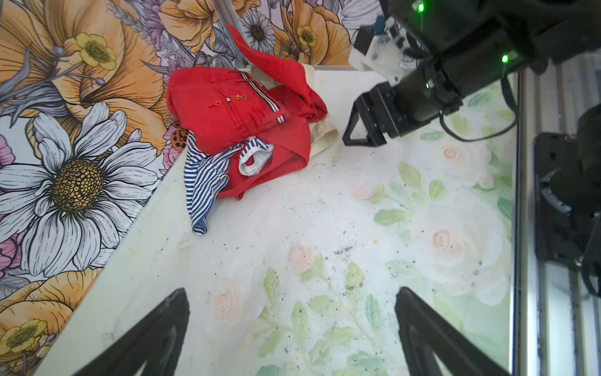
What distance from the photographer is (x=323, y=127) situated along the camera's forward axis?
449mm

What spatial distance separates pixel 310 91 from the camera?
1.469ft

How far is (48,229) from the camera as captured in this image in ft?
1.35

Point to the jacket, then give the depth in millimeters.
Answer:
(228, 110), 413 millimeters

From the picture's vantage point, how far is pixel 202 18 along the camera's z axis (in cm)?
59.0

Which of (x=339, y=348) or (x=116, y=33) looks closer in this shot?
(x=339, y=348)

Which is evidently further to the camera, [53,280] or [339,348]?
[53,280]

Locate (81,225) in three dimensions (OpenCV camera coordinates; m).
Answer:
(-0.455, 0.089, 0.455)

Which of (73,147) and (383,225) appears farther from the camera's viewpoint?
(73,147)

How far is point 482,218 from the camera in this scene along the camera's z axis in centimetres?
31.6

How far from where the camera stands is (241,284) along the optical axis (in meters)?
0.37

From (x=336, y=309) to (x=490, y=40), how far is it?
33.8 centimetres

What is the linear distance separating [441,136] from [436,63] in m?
0.22

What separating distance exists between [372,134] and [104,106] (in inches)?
21.17

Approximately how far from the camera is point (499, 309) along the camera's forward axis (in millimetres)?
267

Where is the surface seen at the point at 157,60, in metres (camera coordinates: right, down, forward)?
(-0.330, -0.274, 0.514)

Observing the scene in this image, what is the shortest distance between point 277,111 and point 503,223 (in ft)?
1.32

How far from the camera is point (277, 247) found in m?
0.39
